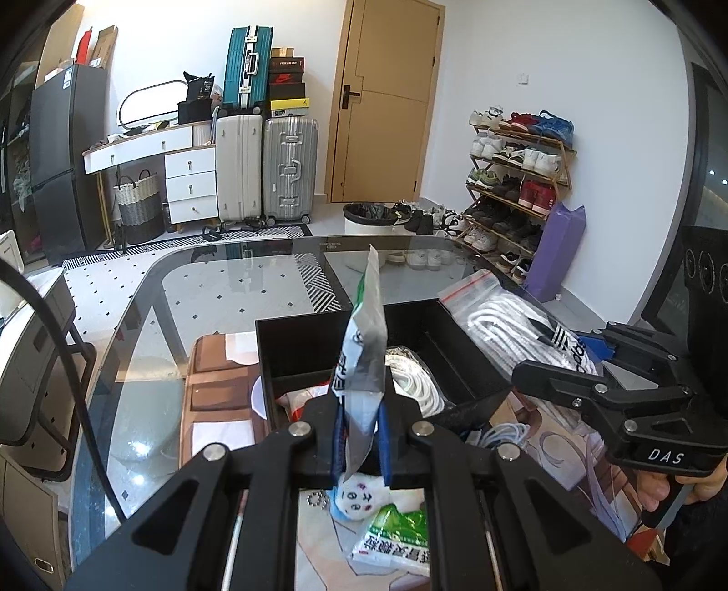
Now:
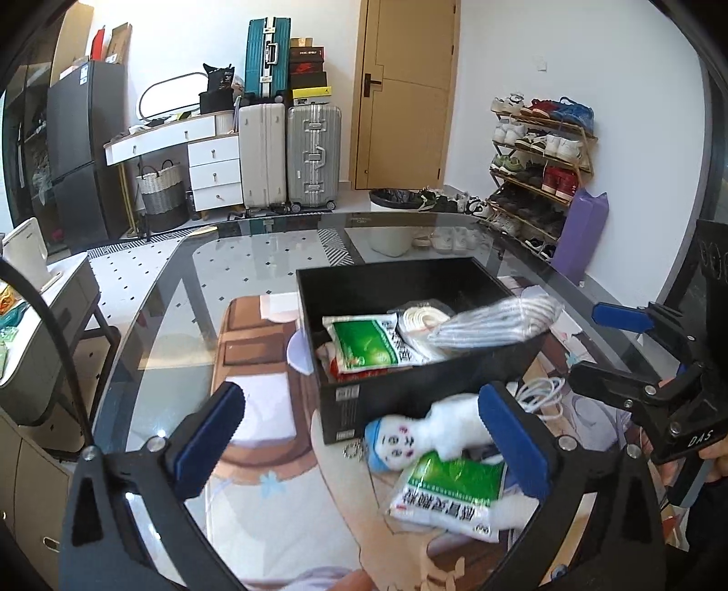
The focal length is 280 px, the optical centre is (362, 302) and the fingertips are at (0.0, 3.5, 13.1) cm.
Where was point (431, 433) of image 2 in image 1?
[388, 490]
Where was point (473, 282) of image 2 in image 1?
[439, 325]
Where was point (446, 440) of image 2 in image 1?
[403, 495]
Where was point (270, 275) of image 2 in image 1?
[245, 290]
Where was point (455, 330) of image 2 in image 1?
[420, 378]
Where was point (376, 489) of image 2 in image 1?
[339, 534]
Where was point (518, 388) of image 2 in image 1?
[483, 434]
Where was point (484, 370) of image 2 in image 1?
[447, 422]
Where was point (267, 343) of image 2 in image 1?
[232, 387]
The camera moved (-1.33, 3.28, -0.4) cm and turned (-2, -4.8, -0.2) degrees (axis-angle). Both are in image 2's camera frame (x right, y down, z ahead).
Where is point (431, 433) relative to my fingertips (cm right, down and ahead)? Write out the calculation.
In image 1: (388, 490)
Lens distortion: too large to triangulate
Estimated depth ≈ 15.0 cm
Right of the camera ≈ 4.1 cm
Down from the camera ≈ 7.8 cm
Offset = (right, down, depth) − fingertips = (4.1, 7.8, 15.0) − (0.0, 3.5, 13.1) = (4.1, 4.3, 1.9) cm
Between the fingers? no
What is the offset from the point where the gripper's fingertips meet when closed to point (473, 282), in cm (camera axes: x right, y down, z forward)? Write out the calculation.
In image 1: (439, 325)
Lens distortion: small
With the camera's turn undone = (439, 325) rotated by (2, 4.8, 0.2) degrees = (465, 316)
Disparity in y = 316 − 282 = 34 px
Pixels from centre = 316 − 302 = 14 px
Depth = (focal length × move down − pixels from centre × move ahead) / disparity = (280 × 3.28 − 14 × (-0.4)) / 34 = (918.4 − (-5.6)) / 34 = 924 / 34 = 27.2 cm
Right of the camera ≈ 11.4 cm
Down from the camera ≈ -2.0 cm
Offset = (right, down, depth) − fingertips = (11.4, -2.0, 27.2) − (0.0, 3.5, 13.1) = (11.4, -5.5, 14.1) cm
Between the fingers? no
